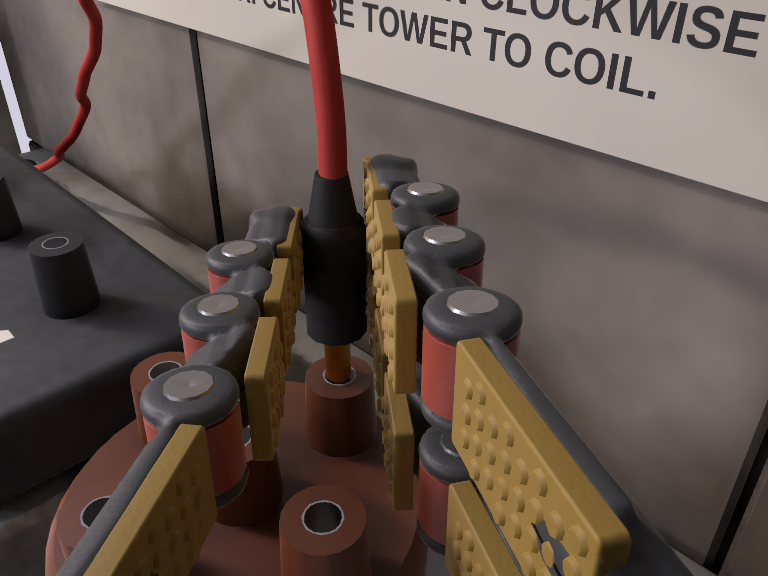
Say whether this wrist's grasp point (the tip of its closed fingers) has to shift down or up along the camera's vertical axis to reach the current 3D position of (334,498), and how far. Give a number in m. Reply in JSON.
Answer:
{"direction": "down", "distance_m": 0.055}

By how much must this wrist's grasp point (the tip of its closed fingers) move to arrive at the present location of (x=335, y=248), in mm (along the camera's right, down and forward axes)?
(0, -5, 3)

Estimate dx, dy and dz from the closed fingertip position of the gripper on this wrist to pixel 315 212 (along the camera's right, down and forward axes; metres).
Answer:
(-0.005, -0.014, 0.002)

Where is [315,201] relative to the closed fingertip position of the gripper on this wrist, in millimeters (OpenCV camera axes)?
(-5, -16, 2)

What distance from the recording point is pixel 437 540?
11.8 centimetres

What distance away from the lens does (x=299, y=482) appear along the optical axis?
0.20 m

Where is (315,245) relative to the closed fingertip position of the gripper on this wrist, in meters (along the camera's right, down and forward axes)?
(-0.005, -0.006, 0.004)

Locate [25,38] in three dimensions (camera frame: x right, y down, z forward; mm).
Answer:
(-344, -240, 669)

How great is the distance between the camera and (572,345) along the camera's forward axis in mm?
326

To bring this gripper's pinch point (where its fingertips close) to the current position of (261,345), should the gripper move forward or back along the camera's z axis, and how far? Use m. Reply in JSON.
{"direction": "back", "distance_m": 0.049}

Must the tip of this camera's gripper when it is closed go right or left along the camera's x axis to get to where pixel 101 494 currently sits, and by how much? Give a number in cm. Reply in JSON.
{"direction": "left", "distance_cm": 5.5}

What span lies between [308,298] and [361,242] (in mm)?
22

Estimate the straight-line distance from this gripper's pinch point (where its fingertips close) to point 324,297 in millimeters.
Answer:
14

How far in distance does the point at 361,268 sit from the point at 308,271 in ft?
0.04

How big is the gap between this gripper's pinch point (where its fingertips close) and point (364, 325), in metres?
0.03

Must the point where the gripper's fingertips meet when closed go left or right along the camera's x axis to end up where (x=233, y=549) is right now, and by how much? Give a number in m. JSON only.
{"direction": "left", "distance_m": 0.027}

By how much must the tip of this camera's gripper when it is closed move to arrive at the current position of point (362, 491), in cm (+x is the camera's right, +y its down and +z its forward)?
(0.6, 6.2, 2.7)

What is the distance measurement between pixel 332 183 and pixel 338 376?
0.06 meters

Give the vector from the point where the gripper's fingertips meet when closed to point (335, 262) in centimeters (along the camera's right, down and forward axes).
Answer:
(0.0, -0.2, 0.5)

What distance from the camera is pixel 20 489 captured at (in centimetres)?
24.1
